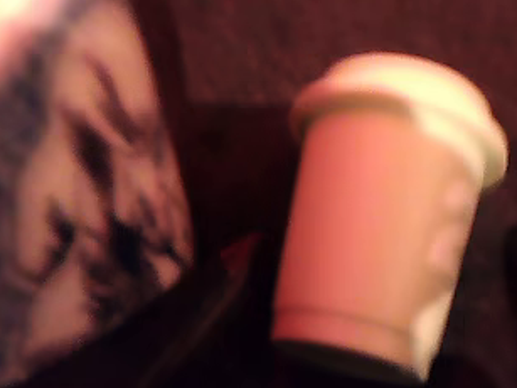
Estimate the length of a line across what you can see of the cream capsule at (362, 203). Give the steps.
Actual size ≈ 2.8 cm
Edges: (295, 181), (467, 238)
Apparent size = √((467 - 295)² + (238 - 181)²) = 181 px
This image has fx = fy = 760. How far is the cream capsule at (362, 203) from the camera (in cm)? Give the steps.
Distance = focal length · actual size / apparent size = 760 · 2.8 / 181 = 11.8 cm
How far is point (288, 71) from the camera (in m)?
0.160
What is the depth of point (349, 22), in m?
0.168
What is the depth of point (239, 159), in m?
0.146
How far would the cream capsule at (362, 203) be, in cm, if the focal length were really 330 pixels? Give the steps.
Distance = focal length · actual size / apparent size = 330 · 2.8 / 181 = 5.1 cm
